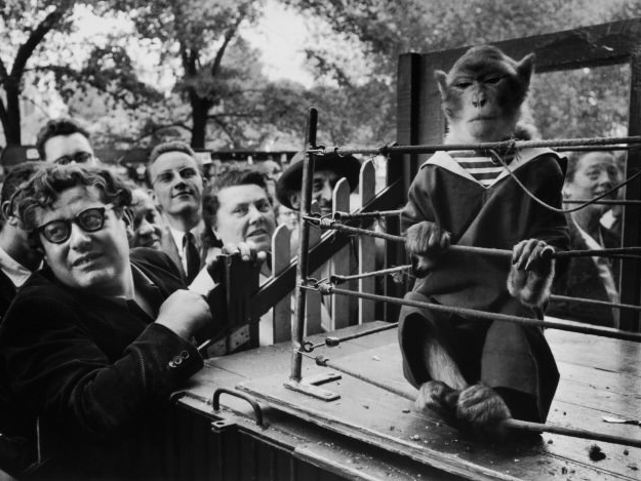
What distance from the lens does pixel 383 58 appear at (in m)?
11.8

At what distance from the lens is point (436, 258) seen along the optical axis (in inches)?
86.7

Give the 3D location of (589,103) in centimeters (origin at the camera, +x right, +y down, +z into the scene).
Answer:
(371, -190, 919)

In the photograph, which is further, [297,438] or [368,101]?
[368,101]

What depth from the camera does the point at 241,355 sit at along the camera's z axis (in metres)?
3.56

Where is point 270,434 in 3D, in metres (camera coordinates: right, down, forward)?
(-0.19, 0.73, 2.54)

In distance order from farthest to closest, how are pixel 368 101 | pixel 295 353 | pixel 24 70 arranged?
pixel 368 101, pixel 24 70, pixel 295 353

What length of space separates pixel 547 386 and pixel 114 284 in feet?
6.25

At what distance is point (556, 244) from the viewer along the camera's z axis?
2.02 meters

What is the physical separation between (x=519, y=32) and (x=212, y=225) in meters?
8.57

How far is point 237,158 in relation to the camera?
8520 millimetres

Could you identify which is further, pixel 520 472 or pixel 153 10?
pixel 153 10

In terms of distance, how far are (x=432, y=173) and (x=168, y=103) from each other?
943 cm

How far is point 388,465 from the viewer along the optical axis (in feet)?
7.20

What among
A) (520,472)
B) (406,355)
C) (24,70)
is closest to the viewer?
(520,472)

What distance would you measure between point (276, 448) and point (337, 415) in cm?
31

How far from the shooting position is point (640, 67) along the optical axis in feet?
11.5

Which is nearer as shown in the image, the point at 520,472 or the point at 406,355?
the point at 520,472

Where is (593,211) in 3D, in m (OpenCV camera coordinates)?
(2.47, -0.26, 6.01)

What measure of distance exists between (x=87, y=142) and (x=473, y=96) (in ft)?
9.84

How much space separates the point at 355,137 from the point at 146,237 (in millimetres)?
8305

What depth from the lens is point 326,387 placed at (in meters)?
2.72

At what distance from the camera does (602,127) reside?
8919mm
